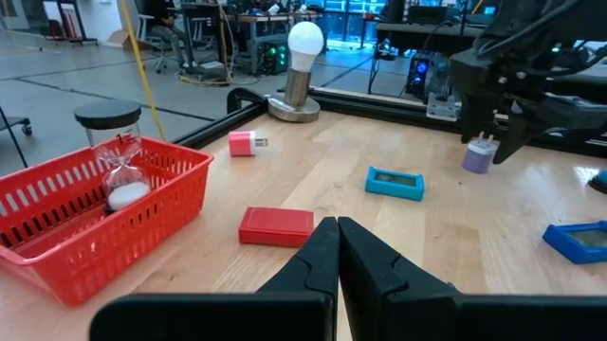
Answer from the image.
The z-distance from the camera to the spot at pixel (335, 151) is 16.8 inches.
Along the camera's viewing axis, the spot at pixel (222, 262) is 9.3 inches out.
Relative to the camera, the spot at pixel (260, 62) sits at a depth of 145.7 inches.
